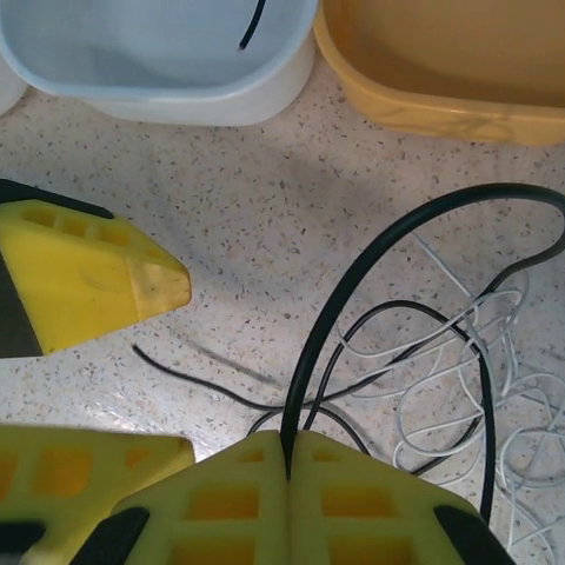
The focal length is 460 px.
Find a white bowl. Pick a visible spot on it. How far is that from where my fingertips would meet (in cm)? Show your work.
Where the fingertips would meet: at (289, 458), depth ~ 9.3 cm
White bowl: at (161, 61), depth ~ 27.2 cm
Ahead = object depth - fingertip depth = 27.2 - 9.3 = 17.9 cm
Right of the fingertips ~ -7.3 cm
Down from the fingertips ~ -16.9 cm
Total distance = sqrt(ahead**2 + right**2 + down**2) = sqrt(17.9**2 + (-7.3)**2 + (-16.9)**2) = 25.7 cm
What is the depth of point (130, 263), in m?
0.149
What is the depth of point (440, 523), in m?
0.058
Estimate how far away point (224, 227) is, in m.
0.267
